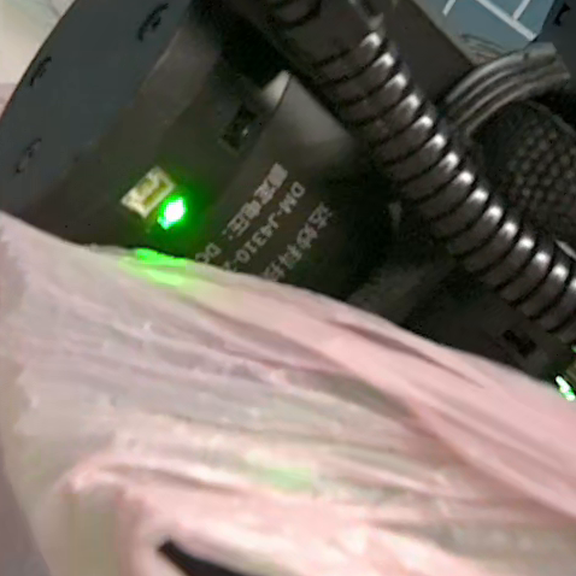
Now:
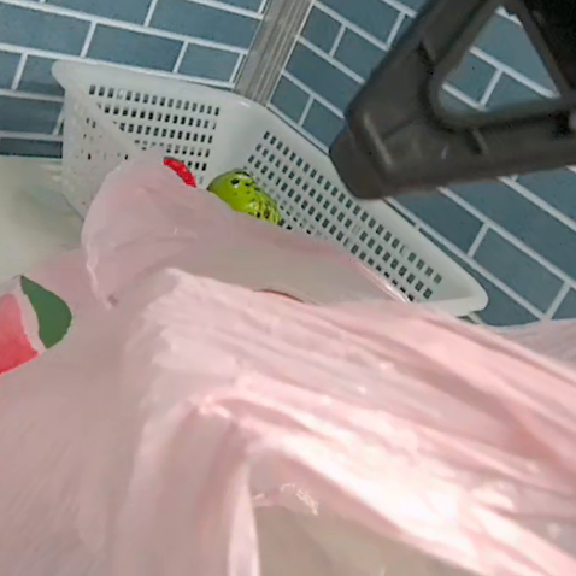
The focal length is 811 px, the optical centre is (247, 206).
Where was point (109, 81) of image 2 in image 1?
out of view
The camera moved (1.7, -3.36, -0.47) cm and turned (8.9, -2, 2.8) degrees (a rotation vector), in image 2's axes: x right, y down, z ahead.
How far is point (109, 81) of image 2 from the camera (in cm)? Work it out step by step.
Match in image 1: out of view, so can't triangulate
Depth ≈ 73.1 cm
